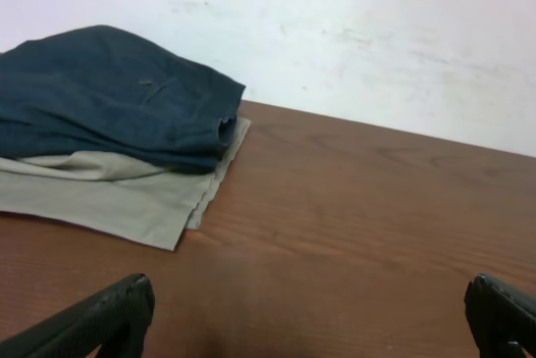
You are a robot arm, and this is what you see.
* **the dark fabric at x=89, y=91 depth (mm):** 325
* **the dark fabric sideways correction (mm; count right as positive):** -222
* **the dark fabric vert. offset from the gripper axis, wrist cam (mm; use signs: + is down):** -4
